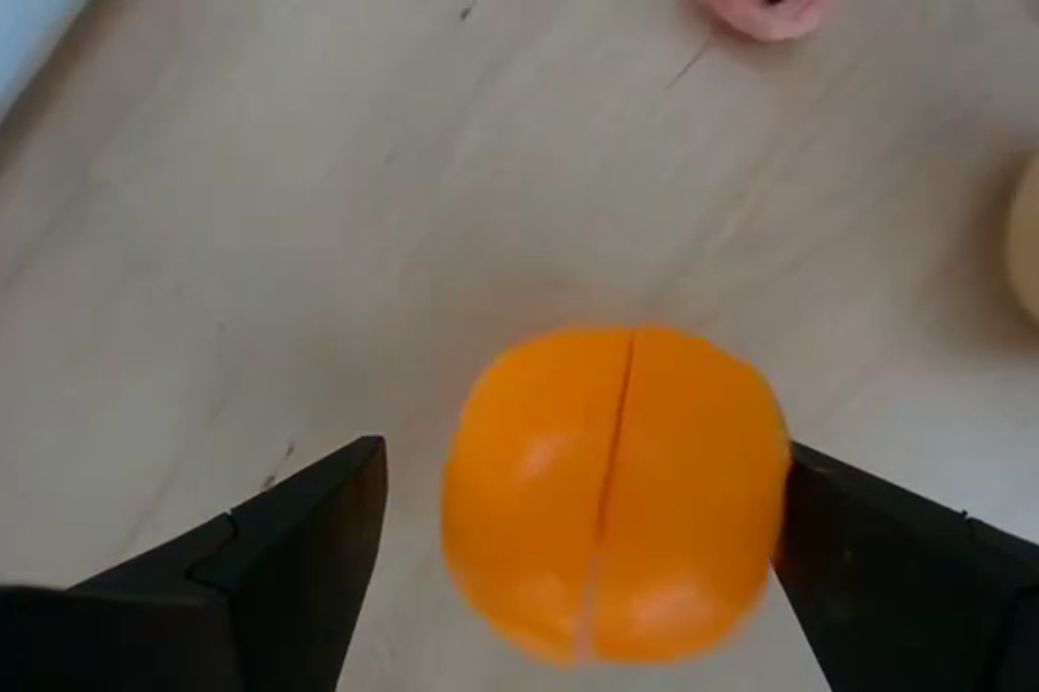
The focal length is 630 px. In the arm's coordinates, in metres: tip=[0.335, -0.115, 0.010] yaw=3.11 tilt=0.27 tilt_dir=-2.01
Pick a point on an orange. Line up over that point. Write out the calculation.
Orange: pixel (616, 491)
Where the gripper would land: (554, 461)
Offset right in the picture ≈ 0.004 m
Offset up in the picture ≈ 0.003 m
Picture right, in the arm's axes = (cos(yaw), sin(yaw)) = (cos(3.11), sin(3.11)) = (-1.000, 0.032)
Picture up, in the arm's axes = (-sin(yaw), cos(yaw)) = (-0.032, -1.000)
Move = offset right * picture right + offset up * picture up = 0.004 * (-1.000, 0.032) + 0.003 * (-0.032, -1.000) = (-0.004, -0.003) m
Target = tip + move = (0.335, -0.115) + (-0.004, -0.003) = (0.331, -0.118) m
Length of the move = sqrt((-0.004)^2 + (-0.003)^2) = 0.005 m
Lined up to begin with (within 0.02 m)? 0.005 < 0.02, so yes
